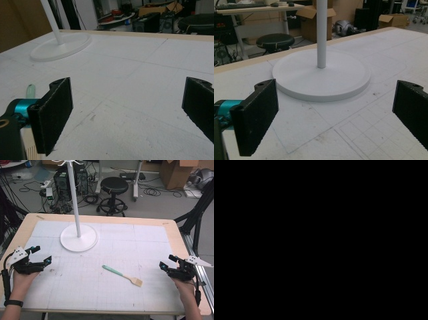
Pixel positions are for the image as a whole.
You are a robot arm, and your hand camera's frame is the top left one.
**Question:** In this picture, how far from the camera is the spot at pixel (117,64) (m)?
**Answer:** 0.317

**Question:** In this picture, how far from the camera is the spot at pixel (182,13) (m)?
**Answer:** 2.454

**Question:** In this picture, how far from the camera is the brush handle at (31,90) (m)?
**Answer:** 0.296

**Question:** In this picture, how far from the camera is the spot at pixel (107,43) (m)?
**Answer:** 0.437

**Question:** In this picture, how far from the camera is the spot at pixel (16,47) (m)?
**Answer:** 0.639

